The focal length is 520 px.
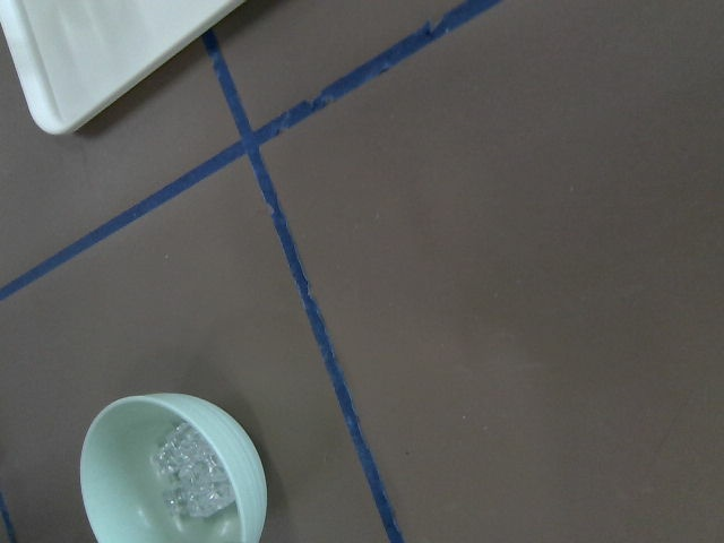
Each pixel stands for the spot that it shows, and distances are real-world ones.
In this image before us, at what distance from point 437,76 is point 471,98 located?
23 millimetres

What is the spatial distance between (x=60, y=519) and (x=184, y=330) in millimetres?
239

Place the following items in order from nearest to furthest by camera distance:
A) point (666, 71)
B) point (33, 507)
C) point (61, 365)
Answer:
point (666, 71) → point (61, 365) → point (33, 507)

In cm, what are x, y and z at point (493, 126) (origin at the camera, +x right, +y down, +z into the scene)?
(6.7, -7.4, 26.8)

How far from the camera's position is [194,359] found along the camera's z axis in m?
0.37

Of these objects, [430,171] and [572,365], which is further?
[430,171]

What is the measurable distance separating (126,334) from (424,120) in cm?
27.4

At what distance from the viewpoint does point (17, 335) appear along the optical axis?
454 mm

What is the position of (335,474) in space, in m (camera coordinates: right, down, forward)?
(-0.018, 0.129, 0.330)

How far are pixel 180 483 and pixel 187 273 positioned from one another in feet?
0.50

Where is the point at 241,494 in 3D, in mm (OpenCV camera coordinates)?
(-70, 130, 302)

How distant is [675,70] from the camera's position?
0.764 ft

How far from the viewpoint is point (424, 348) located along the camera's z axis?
11.65 inches

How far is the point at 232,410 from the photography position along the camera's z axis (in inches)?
14.16

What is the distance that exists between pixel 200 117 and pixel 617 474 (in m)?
0.32

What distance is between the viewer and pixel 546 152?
25.9 centimetres

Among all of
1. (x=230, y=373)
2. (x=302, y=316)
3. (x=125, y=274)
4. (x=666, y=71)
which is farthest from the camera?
(x=125, y=274)

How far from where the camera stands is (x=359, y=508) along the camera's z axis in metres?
0.33

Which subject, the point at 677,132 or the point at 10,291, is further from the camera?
the point at 10,291

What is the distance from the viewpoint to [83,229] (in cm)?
40.5

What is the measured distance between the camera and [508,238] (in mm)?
271

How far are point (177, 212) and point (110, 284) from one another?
0.291 ft

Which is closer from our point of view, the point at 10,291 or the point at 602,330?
the point at 602,330
